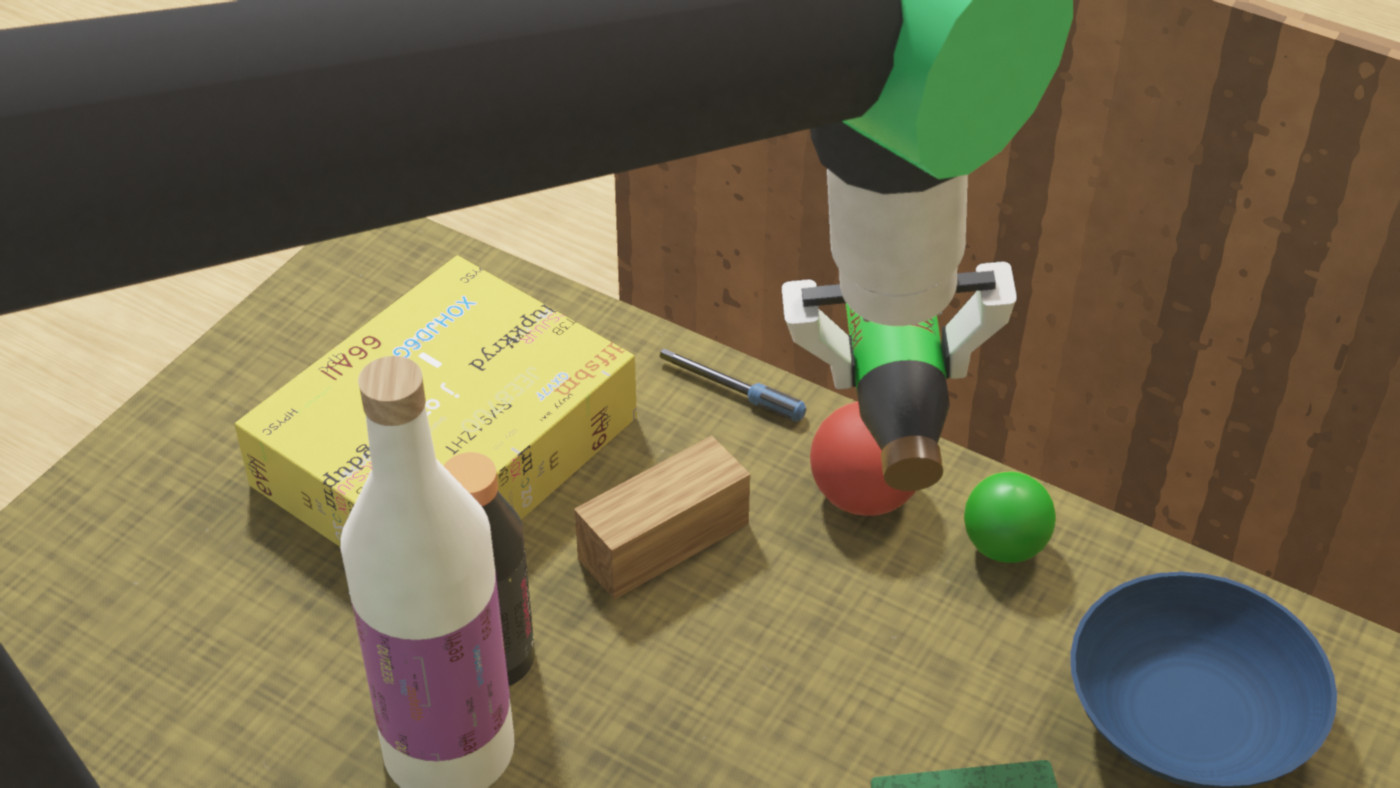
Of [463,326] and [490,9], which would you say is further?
[463,326]

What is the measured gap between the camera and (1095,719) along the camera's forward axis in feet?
3.568

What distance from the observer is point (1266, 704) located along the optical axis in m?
1.136

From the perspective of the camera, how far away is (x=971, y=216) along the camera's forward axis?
1.635 m

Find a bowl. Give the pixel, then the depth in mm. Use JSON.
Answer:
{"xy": [1203, 680], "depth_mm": 1152}

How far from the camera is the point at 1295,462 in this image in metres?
1.612

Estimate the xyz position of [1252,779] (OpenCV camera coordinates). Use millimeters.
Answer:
(302, 211, 1060)

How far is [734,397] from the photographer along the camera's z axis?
132.1cm

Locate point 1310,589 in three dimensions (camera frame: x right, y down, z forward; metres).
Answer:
(0.533, 0.171, 1.694)

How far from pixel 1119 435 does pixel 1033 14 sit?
96.5 centimetres

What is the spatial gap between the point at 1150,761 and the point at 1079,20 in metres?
0.602

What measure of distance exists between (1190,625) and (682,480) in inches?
12.59

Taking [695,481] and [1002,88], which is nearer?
[1002,88]

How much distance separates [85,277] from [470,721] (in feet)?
1.856

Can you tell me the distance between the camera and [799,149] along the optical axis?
169.5cm

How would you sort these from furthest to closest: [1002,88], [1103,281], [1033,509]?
1. [1103,281]
2. [1033,509]
3. [1002,88]

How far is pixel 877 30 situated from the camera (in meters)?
0.745

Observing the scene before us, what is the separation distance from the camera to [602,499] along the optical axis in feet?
3.914

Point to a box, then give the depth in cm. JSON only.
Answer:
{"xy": [477, 394], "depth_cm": 124.0}
